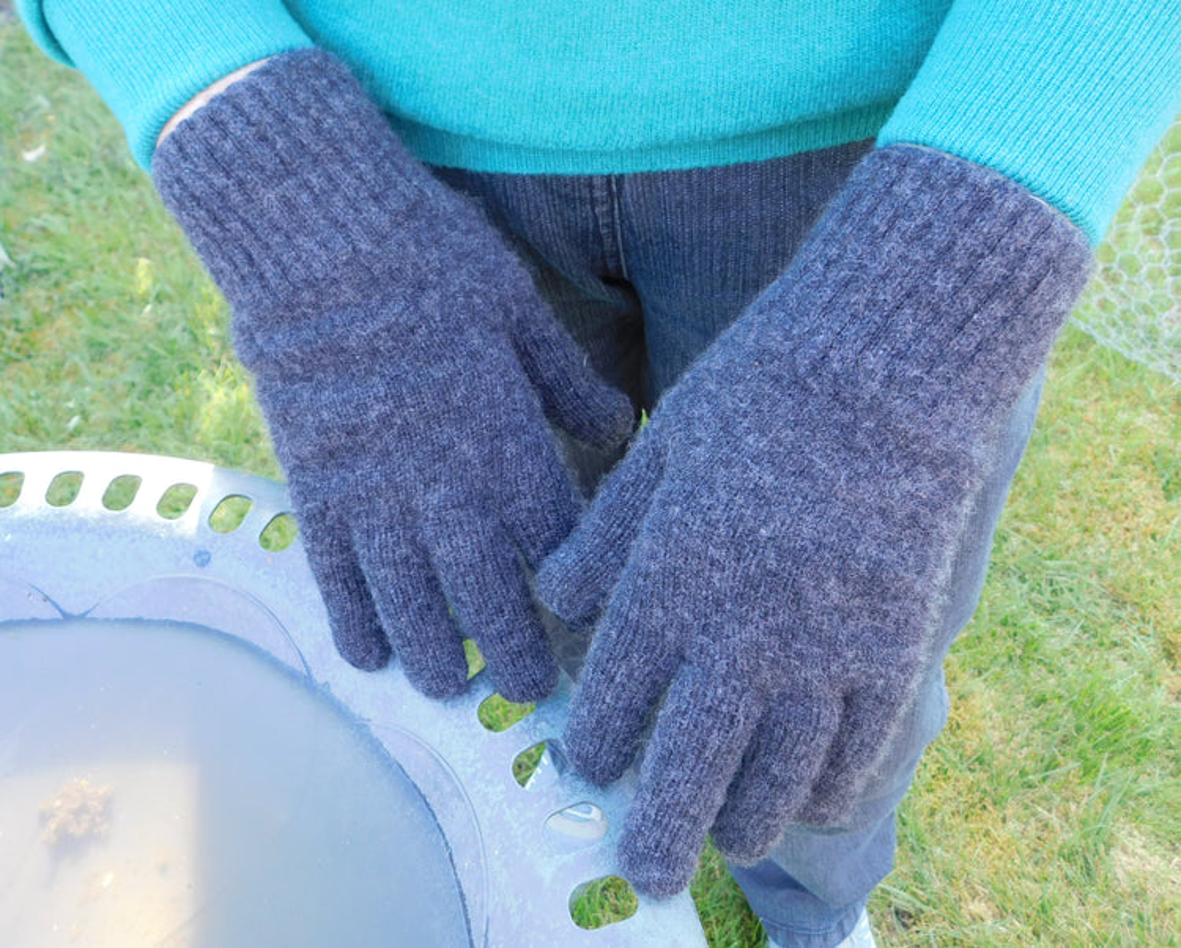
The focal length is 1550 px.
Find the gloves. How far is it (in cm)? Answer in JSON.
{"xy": [803, 512], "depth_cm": 47.1}
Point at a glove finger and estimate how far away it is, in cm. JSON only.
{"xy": [685, 778], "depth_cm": 49.7}
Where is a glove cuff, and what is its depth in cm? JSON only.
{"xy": [932, 284], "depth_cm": 46.4}
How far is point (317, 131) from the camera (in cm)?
52.9
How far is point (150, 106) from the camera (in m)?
0.535
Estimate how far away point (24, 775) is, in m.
0.635
